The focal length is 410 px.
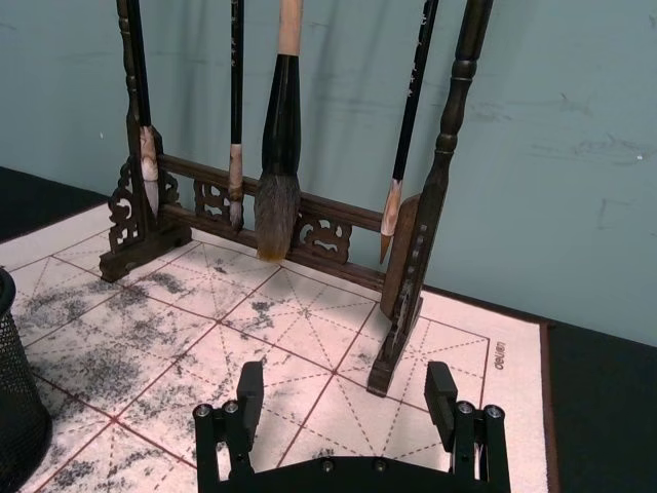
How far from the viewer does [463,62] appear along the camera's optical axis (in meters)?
0.21

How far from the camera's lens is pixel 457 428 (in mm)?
137

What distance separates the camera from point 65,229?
417 mm

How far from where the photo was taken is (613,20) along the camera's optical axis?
28.4 centimetres

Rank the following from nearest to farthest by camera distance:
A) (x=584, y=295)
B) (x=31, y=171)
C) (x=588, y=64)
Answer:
(x=588, y=64) < (x=584, y=295) < (x=31, y=171)

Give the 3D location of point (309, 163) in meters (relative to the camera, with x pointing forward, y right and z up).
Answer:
(0.401, -0.016, 0.082)

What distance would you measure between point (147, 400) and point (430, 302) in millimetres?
248

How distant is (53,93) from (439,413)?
0.54m

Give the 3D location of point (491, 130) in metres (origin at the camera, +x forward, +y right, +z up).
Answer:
(0.339, 0.140, 0.097)

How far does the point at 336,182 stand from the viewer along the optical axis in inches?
15.74

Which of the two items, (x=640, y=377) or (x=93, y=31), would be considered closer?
(x=640, y=377)

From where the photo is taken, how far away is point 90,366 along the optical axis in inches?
10.66

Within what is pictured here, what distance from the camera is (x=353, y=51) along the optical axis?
34.6cm

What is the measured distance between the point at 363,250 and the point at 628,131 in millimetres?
237

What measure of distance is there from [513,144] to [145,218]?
325 millimetres

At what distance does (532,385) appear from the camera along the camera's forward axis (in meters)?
0.29

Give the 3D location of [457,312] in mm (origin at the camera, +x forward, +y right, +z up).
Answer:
(367, 120, -60)

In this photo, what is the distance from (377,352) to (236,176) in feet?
0.56

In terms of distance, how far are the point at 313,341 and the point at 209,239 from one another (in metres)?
0.18

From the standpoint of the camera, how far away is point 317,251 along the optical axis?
0.31 m

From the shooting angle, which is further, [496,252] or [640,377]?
[496,252]

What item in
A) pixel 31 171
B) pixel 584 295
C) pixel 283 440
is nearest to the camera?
pixel 283 440

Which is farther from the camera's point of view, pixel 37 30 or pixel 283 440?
pixel 37 30
